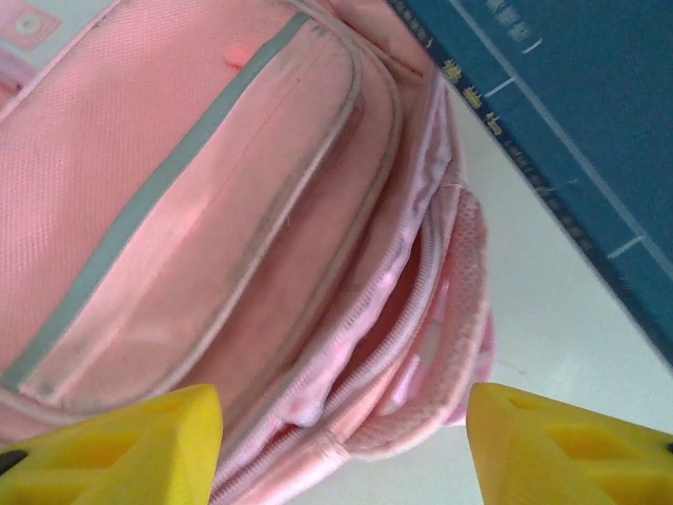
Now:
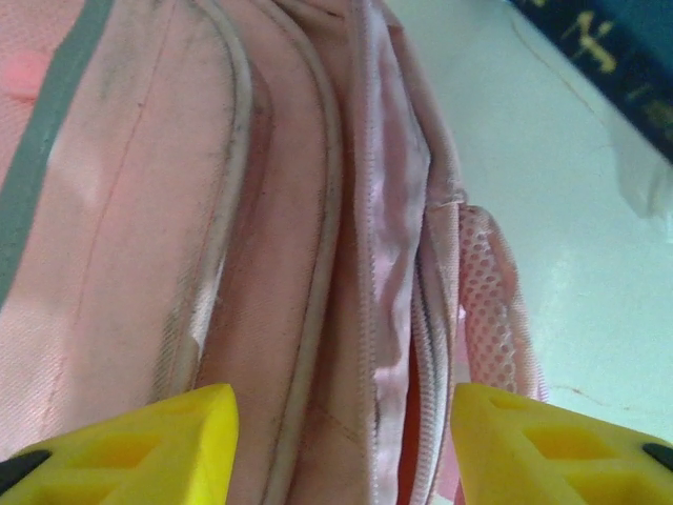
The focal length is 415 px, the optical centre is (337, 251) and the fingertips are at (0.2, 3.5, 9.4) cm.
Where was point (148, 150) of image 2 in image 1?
[297, 99]
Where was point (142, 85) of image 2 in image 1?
[302, 70]
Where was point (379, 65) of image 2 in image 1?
[438, 99]
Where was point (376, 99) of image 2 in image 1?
[433, 114]
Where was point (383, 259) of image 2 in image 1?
[419, 181]
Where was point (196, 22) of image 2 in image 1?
[340, 48]
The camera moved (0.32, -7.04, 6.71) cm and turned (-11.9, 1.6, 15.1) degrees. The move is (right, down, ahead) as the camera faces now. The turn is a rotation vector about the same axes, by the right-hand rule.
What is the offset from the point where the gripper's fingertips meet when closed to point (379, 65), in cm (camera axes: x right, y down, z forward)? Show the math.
Same point in image 1: (438, 99)
Lens distortion: small
With the camera's turn undone = (438, 99) rotated by (11.9, -1.6, -15.1) degrees = (377, -29)
Parallax in y = -29 - 65 = -94 px
Pixels from centre = -29 - 251 = -280 px
Depth = (focal length · move down - pixels from centre · move ahead) / parallax = (415 · (-7.04) - (-280) · 6.71) / (-94) = (-2921.6 - (-1878.8)) / (-94) = -1042.8 / (-94) = 11.1 cm
Right of the camera = (x - centre x) · depth / focal length = (379 - 337) · 11.1 / 415 = 1.1 cm
Down from the camera = (y - centre y) · depth / focal length = (65 - 251) · 11.1 / 415 = -5.0 cm
From the fingertips = (right, down, depth) - fingertips = (1.1, -5.0, 11.1) - (0.2, 3.5, 9.4) = (0.9, -8.5, 1.7) cm
Between the fingers? no
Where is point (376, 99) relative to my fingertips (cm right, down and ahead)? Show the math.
Same point in image 1: (433, 114)
Lens distortion: small
With the camera's turn undone = (433, 114) rotated by (11.9, -1.6, -15.1) degrees = (375, -10)
Parallax in y = -10 - 99 = -109 px
Pixels from centre = -10 - 251 = -261 px
Depth = (focal length · move down - pixels from centre · move ahead) / parallax = (415 · (-7.04) - (-261) · 6.71) / (-109) = (-2921.6 - (-1751.31)) / (-109) = -1170.29 / (-109) = 10.7 cm
Right of the camera = (x - centre x) · depth / focal length = (376 - 337) · 10.7 / 415 = 1.0 cm
Down from the camera = (y - centre y) · depth / focal length = (99 - 251) · 10.7 / 415 = -3.9 cm
From the fingertips = (right, down, depth) - fingertips = (1.0, -3.9, 10.7) - (0.2, 3.5, 9.4) = (0.8, -7.4, 1.3) cm
Between the fingers? no
